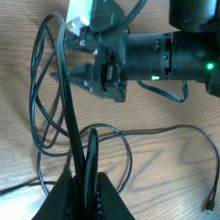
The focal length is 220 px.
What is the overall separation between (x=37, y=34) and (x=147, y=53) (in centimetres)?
21.5

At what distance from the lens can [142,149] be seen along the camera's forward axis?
440 millimetres

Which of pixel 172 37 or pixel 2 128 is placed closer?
pixel 172 37

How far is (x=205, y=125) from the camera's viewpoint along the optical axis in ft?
1.797

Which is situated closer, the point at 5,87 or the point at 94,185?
the point at 94,185

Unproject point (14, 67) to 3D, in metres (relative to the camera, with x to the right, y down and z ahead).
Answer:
(-0.153, -0.068, 0.344)

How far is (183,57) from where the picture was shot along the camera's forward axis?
240mm

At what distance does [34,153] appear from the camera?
0.333 m

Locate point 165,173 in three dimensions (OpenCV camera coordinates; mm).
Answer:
(106, 124, 456)

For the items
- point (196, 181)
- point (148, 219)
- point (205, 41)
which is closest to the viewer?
point (205, 41)

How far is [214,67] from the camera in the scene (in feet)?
0.764

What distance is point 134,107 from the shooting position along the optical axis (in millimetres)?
452

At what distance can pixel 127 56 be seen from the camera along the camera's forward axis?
25.7 centimetres

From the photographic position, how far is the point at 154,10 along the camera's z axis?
0.550m

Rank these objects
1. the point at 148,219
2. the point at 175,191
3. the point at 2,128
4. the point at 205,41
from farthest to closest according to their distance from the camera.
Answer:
the point at 175,191
the point at 148,219
the point at 2,128
the point at 205,41

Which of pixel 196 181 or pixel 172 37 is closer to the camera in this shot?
pixel 172 37

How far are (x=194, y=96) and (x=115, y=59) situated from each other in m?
0.357

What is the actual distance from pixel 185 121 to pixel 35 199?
35.5 centimetres

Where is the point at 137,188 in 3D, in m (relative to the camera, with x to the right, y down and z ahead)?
(0.048, 0.142, 0.416)

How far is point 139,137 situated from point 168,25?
0.979 feet

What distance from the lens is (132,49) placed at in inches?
10.07

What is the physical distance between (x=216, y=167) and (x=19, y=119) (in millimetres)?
447

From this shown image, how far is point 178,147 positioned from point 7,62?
1.223ft
